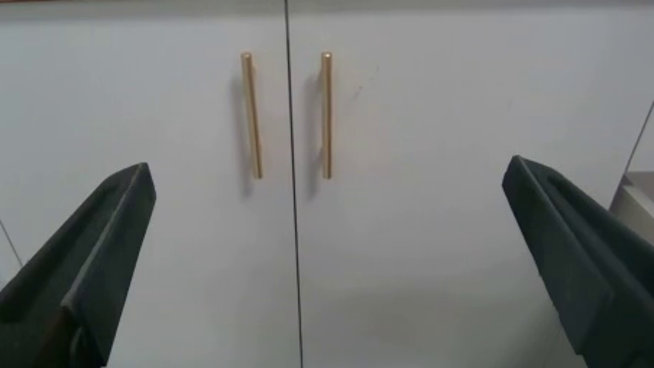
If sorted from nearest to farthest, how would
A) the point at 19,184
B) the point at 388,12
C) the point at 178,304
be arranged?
the point at 388,12 → the point at 19,184 → the point at 178,304

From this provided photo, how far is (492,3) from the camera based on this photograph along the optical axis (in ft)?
1.60

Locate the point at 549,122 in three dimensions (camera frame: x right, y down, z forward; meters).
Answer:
(0.259, -0.072, 0.567)

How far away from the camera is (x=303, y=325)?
75.0 cm

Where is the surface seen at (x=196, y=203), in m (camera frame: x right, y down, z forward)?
(-0.173, 0.026, 0.613)

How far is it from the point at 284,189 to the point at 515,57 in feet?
1.00

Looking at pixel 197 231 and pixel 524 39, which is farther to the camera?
pixel 197 231

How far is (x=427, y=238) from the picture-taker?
2.160 feet

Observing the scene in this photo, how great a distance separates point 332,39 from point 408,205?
241mm

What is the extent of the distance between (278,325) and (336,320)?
9.3 cm

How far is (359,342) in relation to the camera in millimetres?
778

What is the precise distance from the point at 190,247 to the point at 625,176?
1.901 ft

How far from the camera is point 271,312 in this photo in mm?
731

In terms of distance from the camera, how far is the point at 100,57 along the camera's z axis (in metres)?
0.50

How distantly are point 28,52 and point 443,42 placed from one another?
45.0 cm

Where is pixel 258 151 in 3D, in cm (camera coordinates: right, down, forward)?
(-7.9, -3.7, 53.6)

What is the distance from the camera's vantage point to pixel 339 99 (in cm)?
54.0

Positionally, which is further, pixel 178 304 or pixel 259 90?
pixel 178 304

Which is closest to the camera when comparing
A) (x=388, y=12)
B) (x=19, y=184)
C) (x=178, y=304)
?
(x=388, y=12)

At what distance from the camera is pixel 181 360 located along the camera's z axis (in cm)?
78.9

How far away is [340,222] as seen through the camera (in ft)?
2.09

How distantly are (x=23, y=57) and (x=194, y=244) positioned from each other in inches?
12.14
